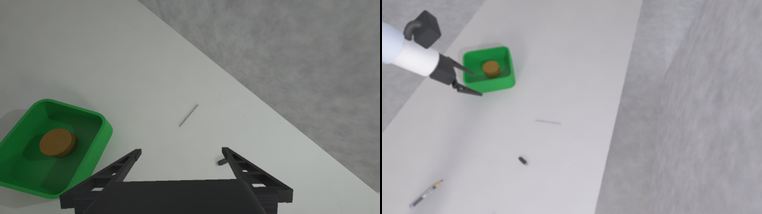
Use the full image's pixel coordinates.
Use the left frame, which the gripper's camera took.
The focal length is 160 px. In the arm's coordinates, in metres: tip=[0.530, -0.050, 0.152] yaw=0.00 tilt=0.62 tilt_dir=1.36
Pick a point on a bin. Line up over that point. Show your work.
Bin: pixel (42, 168)
Where the gripper would land if lowered straight down: (170, 172)
Offset right in the picture ≈ -0.251 m
Offset up in the picture ≈ 0.010 m
Picture right, in the arm's axes = (cos(yaw), sin(yaw)) = (cos(0.00), sin(0.00)) = (1.000, 0.000)
Picture up, in the arm's axes = (-sin(yaw), cos(yaw)) = (0.000, 1.000)
Move = offset right * picture right + offset up * picture up = -0.251 * (1.000, 0.000) + 0.010 * (0.000, 1.000) = (-0.251, 0.010) m
New position = tip + move = (0.530, -0.050) + (-0.251, 0.010) = (0.279, -0.040) m
Distance to move = sqrt((-0.251)^2 + 0.010^2) = 0.251 m
Already lined up (within 0.02 m)? 0.251 >= 0.02, so no
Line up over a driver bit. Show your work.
Driver bit: pixel (189, 115)
Where the gripper would land if lowered straight down: (170, 172)
Offset right in the picture ≈ 0.043 m
Offset up in the picture ≈ 0.138 m
Picture right, in the arm's axes = (cos(yaw), sin(yaw)) = (cos(0.00), sin(0.00)) = (1.000, 0.000)
Picture up, in the arm's axes = (-sin(yaw), cos(yaw)) = (0.000, 1.000)
Move = offset right * picture right + offset up * picture up = 0.043 * (1.000, 0.000) + 0.138 * (0.000, 1.000) = (0.043, 0.138) m
New position = tip + move = (0.530, -0.050) + (0.043, 0.138) = (0.573, 0.088) m
Distance to move = sqrt(0.043^2 + 0.138^2) = 0.145 m
Already lined up (within 0.02 m)? 0.145 >= 0.02, so no
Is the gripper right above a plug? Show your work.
Plug: pixel (222, 162)
Where the gripper would land if lowered straight down: (170, 172)
Offset right in the picture ≈ 0.120 m
Offset up in the picture ≈ 0.022 m
Picture right, in the arm's axes = (cos(yaw), sin(yaw)) = (cos(0.00), sin(0.00)) = (1.000, 0.000)
Picture up, in the arm's axes = (-sin(yaw), cos(yaw)) = (0.000, 1.000)
Move = offset right * picture right + offset up * picture up = 0.120 * (1.000, 0.000) + 0.022 * (0.000, 1.000) = (0.120, 0.022) m
New position = tip + move = (0.530, -0.050) + (0.120, 0.022) = (0.650, -0.028) m
Distance to move = sqrt(0.120^2 + 0.022^2) = 0.122 m
Lined up (within 0.02 m)? 0.122 >= 0.02, so no
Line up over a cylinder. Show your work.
Cylinder: pixel (58, 143)
Where the gripper would land if lowered straight down: (170, 172)
Offset right in the picture ≈ -0.218 m
Offset up in the picture ≈ 0.052 m
Picture right, in the arm's axes = (cos(yaw), sin(yaw)) = (cos(0.00), sin(0.00)) = (1.000, 0.000)
Picture up, in the arm's axes = (-sin(yaw), cos(yaw)) = (0.000, 1.000)
Move = offset right * picture right + offset up * picture up = -0.218 * (1.000, 0.000) + 0.052 * (0.000, 1.000) = (-0.218, 0.052) m
New position = tip + move = (0.530, -0.050) + (-0.218, 0.052) = (0.312, 0.002) m
Distance to move = sqrt((-0.218)^2 + 0.052^2) = 0.224 m
Already lined up (within 0.02 m)? 0.224 >= 0.02, so no
